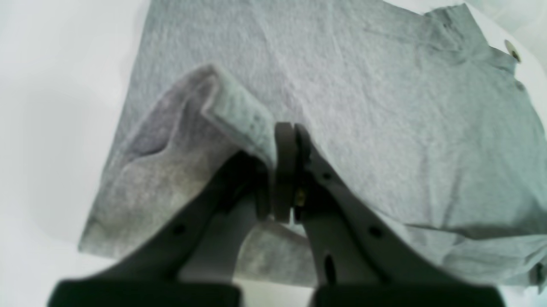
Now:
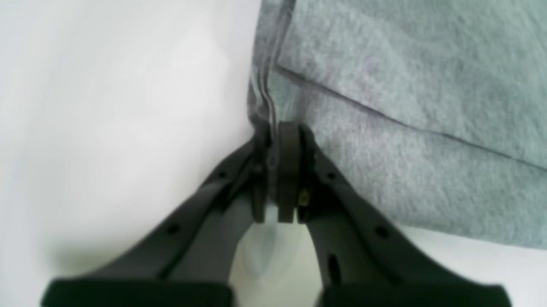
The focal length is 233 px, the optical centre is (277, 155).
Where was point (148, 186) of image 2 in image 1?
[0, 240]
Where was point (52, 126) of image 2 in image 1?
out of view
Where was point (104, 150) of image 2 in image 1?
out of view
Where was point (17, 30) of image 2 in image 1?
out of view
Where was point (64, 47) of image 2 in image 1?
out of view
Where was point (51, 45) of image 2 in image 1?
out of view
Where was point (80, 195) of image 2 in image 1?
out of view
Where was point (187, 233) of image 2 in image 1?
on the gripper
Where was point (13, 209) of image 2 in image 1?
out of view
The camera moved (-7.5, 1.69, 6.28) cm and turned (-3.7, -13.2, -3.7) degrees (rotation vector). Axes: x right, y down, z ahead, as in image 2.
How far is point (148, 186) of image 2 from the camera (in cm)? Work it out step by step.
In image 1: (0, 240)
Lens distortion: too large to triangulate
Estimated depth ~ 12.1 cm
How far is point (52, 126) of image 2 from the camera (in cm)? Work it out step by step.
In image 1: out of view, so can't triangulate
Estimated depth ~ 12.1 cm
